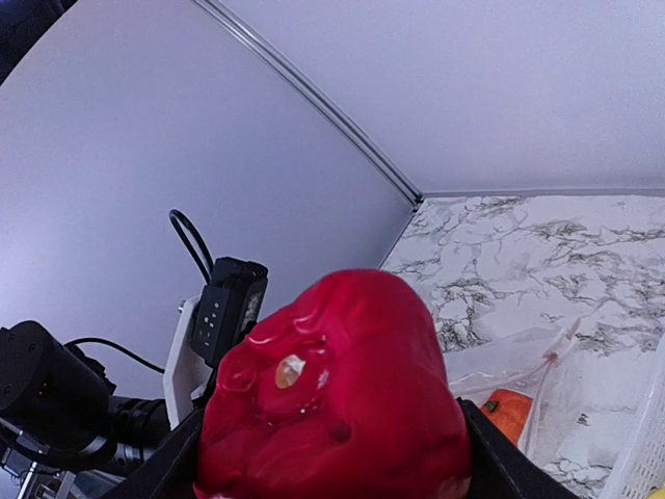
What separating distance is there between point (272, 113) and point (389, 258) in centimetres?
41.5

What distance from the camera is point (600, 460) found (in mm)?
240

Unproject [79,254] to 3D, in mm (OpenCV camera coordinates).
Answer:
(-493, 15, 609)

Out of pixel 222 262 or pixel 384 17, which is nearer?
pixel 222 262

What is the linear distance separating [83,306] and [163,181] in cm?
30.9

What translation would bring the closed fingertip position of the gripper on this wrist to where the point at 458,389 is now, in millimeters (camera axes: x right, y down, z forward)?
(184, 144, 350)

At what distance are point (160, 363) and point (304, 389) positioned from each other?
737 mm

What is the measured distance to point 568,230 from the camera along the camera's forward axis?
45.1cm

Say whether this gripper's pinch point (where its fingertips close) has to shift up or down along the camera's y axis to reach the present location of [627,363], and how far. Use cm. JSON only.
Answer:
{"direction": "down", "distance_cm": 7.5}

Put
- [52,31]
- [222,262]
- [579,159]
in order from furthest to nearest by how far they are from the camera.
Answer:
[52,31] > [579,159] > [222,262]

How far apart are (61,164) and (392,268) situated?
73.3 centimetres

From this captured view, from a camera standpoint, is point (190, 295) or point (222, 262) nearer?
point (222, 262)

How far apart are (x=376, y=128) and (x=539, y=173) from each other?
375 millimetres

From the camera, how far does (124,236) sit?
0.646 meters

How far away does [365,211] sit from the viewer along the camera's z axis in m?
0.864

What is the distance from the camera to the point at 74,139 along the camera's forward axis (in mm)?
588

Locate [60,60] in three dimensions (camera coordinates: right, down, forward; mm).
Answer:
(-563, -398, 552)

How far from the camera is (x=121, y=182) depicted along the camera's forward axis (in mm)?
638

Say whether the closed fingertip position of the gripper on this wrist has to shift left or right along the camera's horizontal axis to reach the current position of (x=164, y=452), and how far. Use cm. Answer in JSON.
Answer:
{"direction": "left", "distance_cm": 3.5}

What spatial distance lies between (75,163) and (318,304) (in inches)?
29.17

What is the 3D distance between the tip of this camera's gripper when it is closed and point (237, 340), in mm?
85

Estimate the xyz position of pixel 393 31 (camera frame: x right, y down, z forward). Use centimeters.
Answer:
(10.9, -33.9, 49.0)

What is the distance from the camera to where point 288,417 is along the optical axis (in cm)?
6.7

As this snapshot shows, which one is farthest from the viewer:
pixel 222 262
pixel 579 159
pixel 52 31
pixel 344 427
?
pixel 52 31

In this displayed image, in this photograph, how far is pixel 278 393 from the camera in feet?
0.233

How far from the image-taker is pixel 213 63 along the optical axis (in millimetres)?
696

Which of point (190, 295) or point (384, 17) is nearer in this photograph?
point (384, 17)
